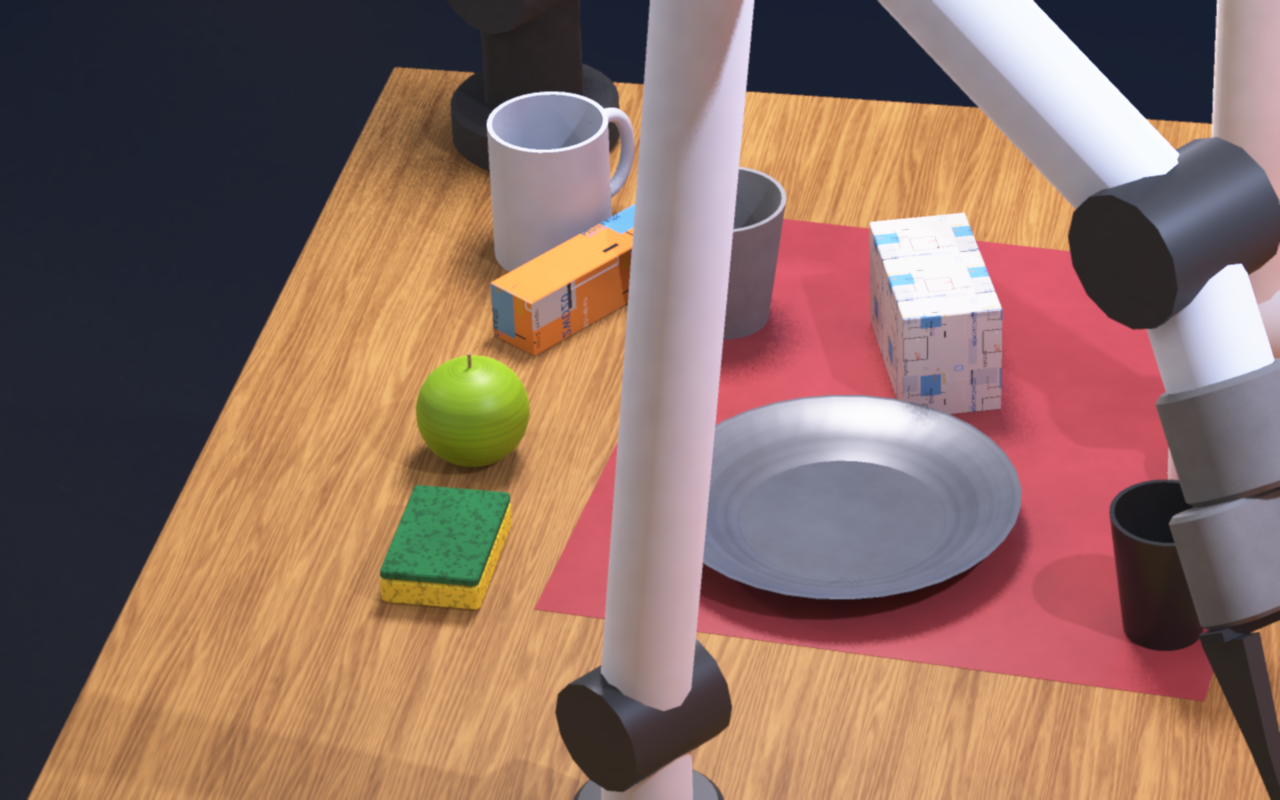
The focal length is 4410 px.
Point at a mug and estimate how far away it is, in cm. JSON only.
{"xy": [551, 171], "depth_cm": 300.0}
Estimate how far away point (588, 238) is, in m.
3.012
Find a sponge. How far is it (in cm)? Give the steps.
Location: (446, 547)
Opposite edges: (391, 542), (500, 552)
Size in the image = √((500 - 391)² + (552 - 542)²) = 109 px
True size ≈ 6.8 cm
Distance from the camera = focal length · true size / size in the image = 4410 · 6.8 / 109 = 275.1 cm
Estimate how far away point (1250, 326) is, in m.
2.021
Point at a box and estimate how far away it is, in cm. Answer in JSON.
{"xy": [936, 313], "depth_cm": 285.1}
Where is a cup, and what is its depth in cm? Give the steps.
Location: (1152, 567)
Opposite edges: (1149, 481), (1162, 650)
Size in the image = √((1162 - 1149)² + (650 - 481)²) = 169 px
True size ≈ 10.3 cm
Distance from the camera = focal length · true size / size in the image = 4410 · 10.3 / 169 = 268.8 cm
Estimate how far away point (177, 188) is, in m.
4.741
